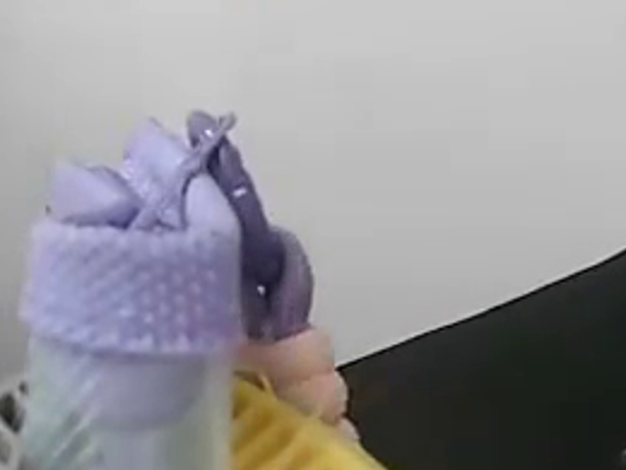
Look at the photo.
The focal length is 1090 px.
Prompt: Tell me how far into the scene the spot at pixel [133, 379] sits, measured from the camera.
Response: approx. 0.100 m

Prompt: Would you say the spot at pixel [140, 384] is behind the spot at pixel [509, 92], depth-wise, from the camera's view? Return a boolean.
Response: false

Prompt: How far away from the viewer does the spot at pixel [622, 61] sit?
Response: approx. 0.798 m

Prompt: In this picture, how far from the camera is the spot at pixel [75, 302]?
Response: approx. 0.100 m

